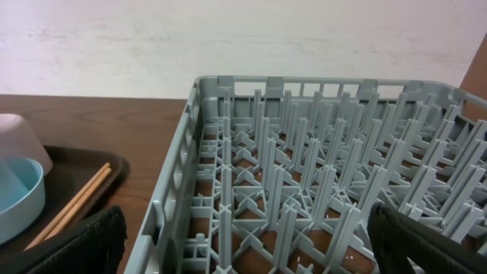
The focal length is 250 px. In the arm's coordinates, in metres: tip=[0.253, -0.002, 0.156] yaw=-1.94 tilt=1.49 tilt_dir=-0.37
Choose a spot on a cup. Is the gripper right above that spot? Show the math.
Cup: at (18, 141)
Where the gripper would land: below the picture
Error right in the picture ≈ -0.285 m
Error up in the picture ≈ 0.199 m
Picture right, in the arm's axes = (cos(yaw), sin(yaw)) = (cos(-1.94), sin(-1.94)) = (-0.361, -0.933)
Picture up, in the arm's axes = (-sin(yaw), cos(yaw)) = (0.933, -0.361)
Move = error right * picture right + error up * picture up = -0.285 * (-0.361, -0.933) + 0.199 * (0.933, -0.361) = (0.289, 0.194) m
Goal = tip + move = (0.253, -0.002) + (0.289, 0.194) = (0.542, 0.192) m
Length of the move = sqrt(0.289^2 + 0.194^2) = 0.348 m
Lined up (within 0.02 m)? 0.348 >= 0.02, so no
